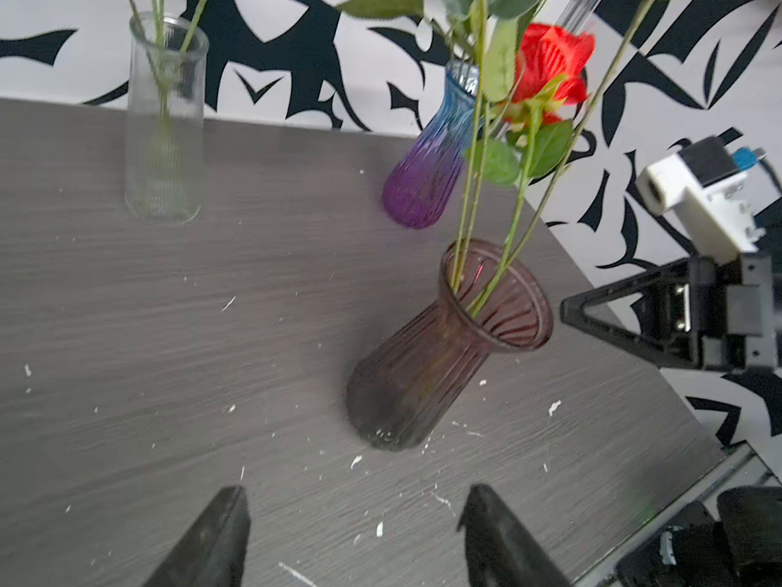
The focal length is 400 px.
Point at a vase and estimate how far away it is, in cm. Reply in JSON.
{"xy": [407, 382], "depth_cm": 37.0}
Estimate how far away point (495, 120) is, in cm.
32.1
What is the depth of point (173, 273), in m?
0.47
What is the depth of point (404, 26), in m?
0.72
